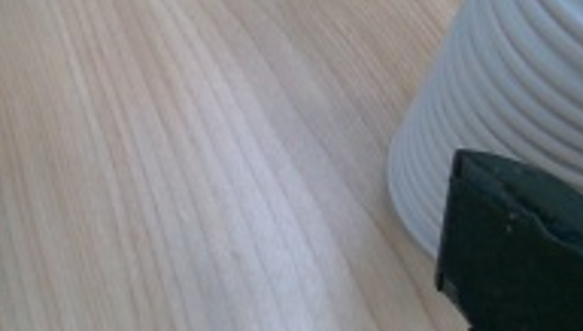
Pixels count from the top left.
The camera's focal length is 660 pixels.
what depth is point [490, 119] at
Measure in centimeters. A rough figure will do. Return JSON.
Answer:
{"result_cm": 16}
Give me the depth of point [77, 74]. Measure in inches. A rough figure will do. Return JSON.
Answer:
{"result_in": 9}
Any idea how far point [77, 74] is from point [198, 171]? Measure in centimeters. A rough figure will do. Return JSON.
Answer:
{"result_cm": 6}
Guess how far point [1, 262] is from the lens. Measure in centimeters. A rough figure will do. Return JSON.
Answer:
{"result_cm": 18}
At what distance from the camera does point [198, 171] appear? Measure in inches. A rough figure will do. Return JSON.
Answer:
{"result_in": 8}
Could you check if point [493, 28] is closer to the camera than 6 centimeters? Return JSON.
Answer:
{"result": false}
